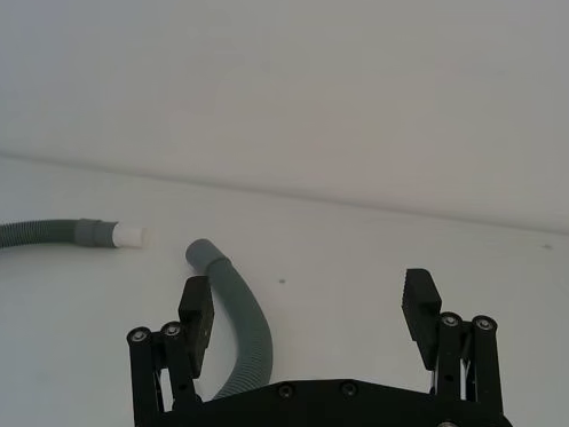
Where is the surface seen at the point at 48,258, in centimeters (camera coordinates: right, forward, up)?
(-22.1, 42.1, -4.2)

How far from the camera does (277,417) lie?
108 mm

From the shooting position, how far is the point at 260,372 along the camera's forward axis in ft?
0.893

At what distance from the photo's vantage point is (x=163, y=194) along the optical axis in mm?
531

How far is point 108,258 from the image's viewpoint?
1.390 feet

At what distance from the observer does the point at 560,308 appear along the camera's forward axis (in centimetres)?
34.7

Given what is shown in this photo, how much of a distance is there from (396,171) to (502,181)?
0.100m

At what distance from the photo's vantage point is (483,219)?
450mm

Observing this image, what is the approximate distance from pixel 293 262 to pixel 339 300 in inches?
2.56

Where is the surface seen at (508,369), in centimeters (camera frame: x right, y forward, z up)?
(15.3, 29.9, -10.6)

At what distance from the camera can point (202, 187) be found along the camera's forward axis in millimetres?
545

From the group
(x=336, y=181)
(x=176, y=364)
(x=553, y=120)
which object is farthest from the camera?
(x=336, y=181)

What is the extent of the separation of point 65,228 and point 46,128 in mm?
225

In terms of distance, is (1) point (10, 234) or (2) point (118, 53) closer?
(1) point (10, 234)

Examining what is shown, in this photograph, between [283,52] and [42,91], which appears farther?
[42,91]

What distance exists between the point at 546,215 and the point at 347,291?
0.217 meters

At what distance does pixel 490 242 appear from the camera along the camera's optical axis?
42.8cm
